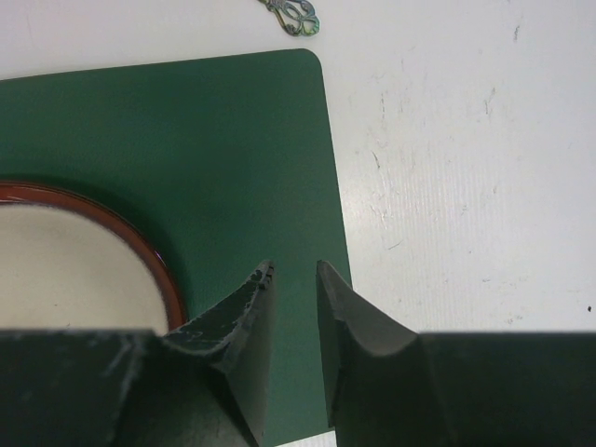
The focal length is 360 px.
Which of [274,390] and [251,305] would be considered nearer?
[251,305]

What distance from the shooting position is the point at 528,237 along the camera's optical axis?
0.308m

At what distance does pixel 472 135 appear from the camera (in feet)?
0.940

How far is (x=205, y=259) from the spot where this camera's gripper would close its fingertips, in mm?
127

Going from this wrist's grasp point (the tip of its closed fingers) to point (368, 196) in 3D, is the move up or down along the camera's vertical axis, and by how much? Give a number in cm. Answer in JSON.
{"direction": "up", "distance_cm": 4.0}

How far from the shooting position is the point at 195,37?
24.2 centimetres

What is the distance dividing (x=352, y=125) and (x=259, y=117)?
69 mm

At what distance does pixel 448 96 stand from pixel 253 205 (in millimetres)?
172

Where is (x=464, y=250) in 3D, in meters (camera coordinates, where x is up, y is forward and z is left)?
(-0.020, 0.298, -0.136)

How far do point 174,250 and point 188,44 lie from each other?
0.462 ft

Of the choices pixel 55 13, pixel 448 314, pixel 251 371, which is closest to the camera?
pixel 251 371

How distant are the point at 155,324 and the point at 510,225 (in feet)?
0.954

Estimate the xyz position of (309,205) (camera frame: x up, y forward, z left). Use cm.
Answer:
(1.5, 26.8, -0.7)

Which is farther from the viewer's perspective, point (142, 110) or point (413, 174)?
point (413, 174)

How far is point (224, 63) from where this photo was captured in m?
0.246

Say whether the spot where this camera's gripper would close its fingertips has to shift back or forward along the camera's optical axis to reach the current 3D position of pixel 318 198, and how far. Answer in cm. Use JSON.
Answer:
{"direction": "forward", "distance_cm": 12.0}

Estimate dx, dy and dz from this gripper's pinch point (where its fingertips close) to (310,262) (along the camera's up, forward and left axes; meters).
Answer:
(-0.009, 0.124, -0.010)

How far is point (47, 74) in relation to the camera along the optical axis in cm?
23.0

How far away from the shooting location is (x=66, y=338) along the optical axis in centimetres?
3.4

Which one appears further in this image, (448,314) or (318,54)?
(448,314)

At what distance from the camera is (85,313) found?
24.1 centimetres

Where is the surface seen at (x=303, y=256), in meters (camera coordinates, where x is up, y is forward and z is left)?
(-0.023, 0.272, -0.003)

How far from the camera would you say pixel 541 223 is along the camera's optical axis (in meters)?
0.308

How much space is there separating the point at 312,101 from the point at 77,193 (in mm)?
171

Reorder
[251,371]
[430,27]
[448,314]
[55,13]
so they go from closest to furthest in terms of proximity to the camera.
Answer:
1. [251,371]
2. [55,13]
3. [430,27]
4. [448,314]

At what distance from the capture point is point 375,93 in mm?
269

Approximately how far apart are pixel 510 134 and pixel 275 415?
0.966 ft
